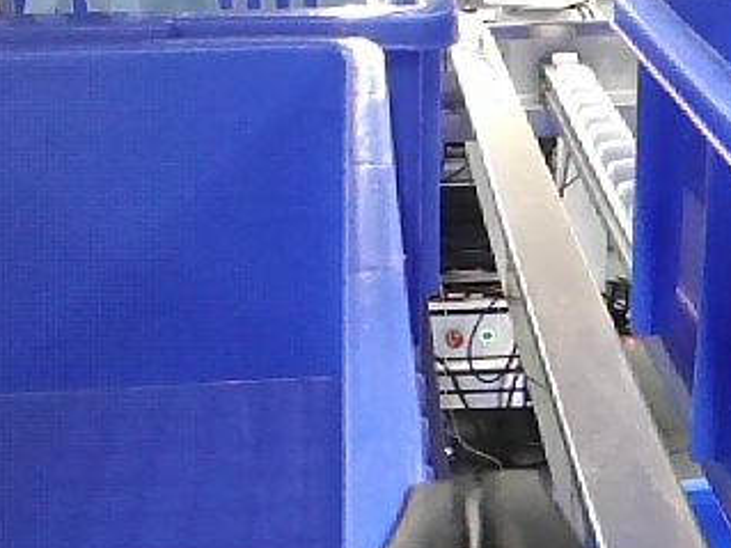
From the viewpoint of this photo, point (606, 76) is 38.8 inches away.
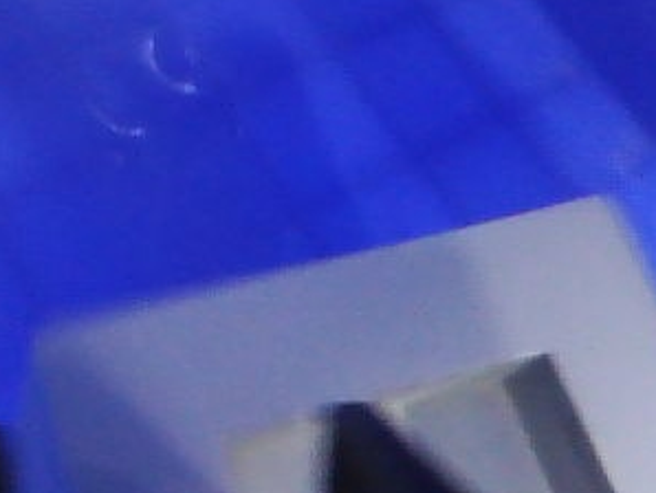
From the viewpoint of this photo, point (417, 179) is 9.9 inches away.
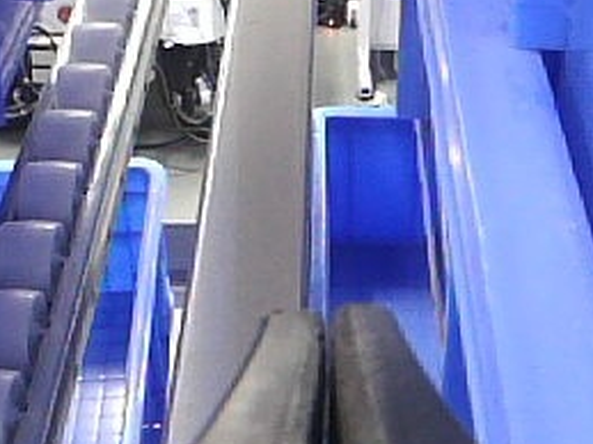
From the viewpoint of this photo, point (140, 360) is 40.7 inches away.
